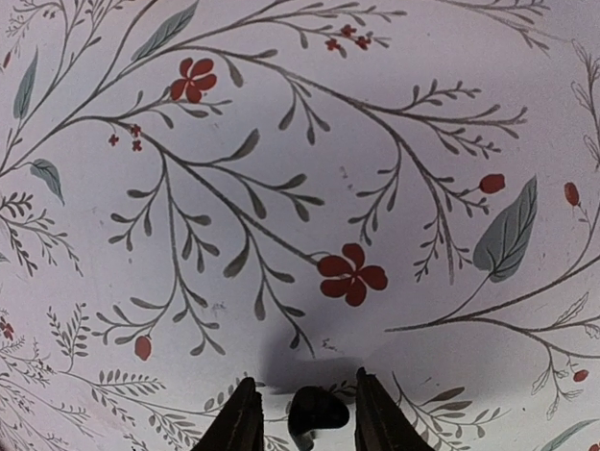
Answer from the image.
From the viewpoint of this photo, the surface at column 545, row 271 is 3.3in away.
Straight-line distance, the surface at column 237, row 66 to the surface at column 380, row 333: 3.5in.
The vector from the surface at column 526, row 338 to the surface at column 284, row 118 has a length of 4.1in.
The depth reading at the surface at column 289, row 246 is 3.7in.
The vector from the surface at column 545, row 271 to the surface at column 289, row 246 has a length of 3.2in.
